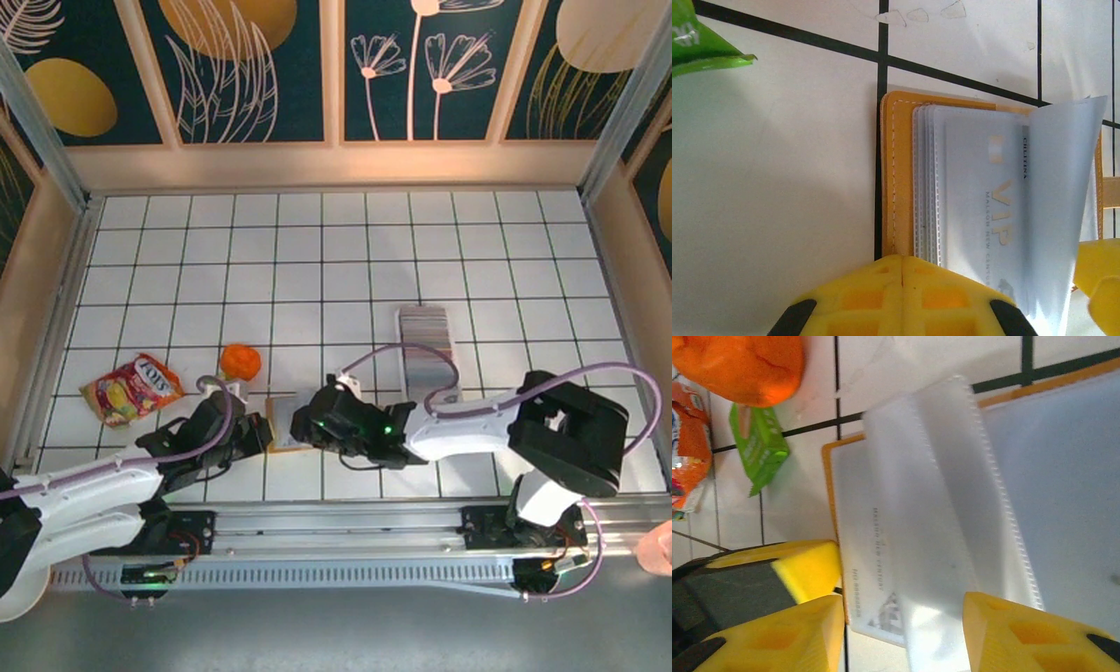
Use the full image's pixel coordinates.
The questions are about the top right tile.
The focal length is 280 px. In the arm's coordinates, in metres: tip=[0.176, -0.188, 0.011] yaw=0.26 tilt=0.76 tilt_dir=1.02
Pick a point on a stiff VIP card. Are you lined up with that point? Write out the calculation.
Stiff VIP card: pixel (987, 210)
Going straight down, the gripper lands at: (890, 266)
Offset right in the picture: about 0.036 m
Offset up in the picture: about 0.018 m
Picture right, in the arm's axes = (cos(yaw), sin(yaw)) = (cos(0.26), sin(0.26)) = (0.966, 0.257)
Picture up, in the arm's axes = (-sin(yaw), cos(yaw)) = (-0.257, 0.966)
Move = offset right * picture right + offset up * picture up = 0.036 * (0.966, 0.257) + 0.018 * (-0.257, 0.966) = (0.030, 0.027) m
Goal = tip + move = (0.176, -0.188) + (0.030, 0.027) = (0.206, -0.161) m
Distance to move = sqrt(0.030^2 + 0.027^2) = 0.040 m
Lined up (within 0.02 m)? 0.040 >= 0.02, so no
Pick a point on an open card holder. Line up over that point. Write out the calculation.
Open card holder: pixel (896, 175)
Going straight down, the gripper lands at: (890, 266)
Offset right in the picture: about -0.002 m
Offset up in the picture: about 0.033 m
Picture right, in the arm's axes = (cos(yaw), sin(yaw)) = (cos(0.26), sin(0.26)) = (0.966, 0.257)
Picture up, in the arm's axes = (-sin(yaw), cos(yaw)) = (-0.257, 0.966)
Move = offset right * picture right + offset up * picture up = -0.002 * (0.966, 0.257) + 0.033 * (-0.257, 0.966) = (-0.010, 0.031) m
Goal = tip + move = (0.176, -0.188) + (-0.010, 0.031) = (0.166, -0.157) m
Distance to move = sqrt((-0.010)^2 + 0.031^2) = 0.033 m
Lined up before moving (within 0.02 m)? 0.033 >= 0.02, so no
